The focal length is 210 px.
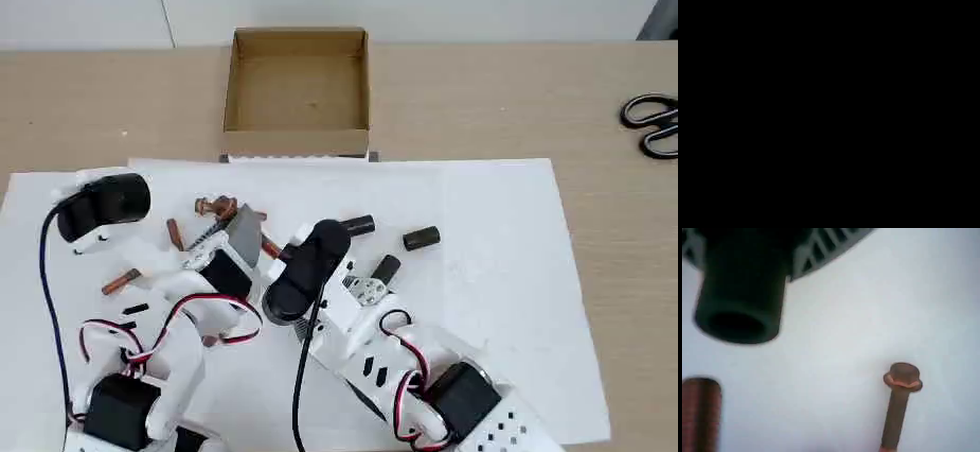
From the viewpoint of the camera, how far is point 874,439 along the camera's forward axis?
0.708 feet

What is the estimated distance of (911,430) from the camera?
220 mm

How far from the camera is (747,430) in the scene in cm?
20.9

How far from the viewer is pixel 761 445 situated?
0.205 meters

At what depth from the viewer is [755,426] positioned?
0.692 ft
